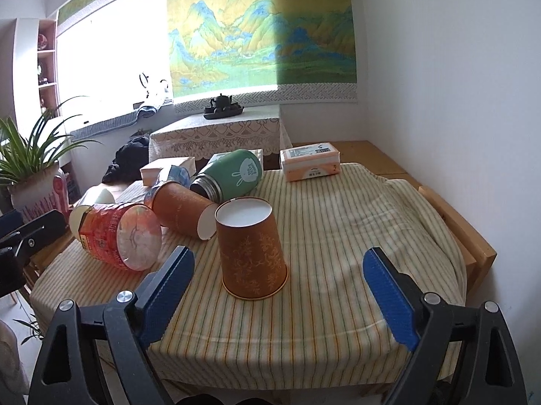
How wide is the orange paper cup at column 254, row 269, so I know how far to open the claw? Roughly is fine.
Approximately 6cm
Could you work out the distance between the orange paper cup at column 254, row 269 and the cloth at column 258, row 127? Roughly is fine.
Approximately 97cm
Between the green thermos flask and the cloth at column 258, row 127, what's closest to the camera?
The green thermos flask
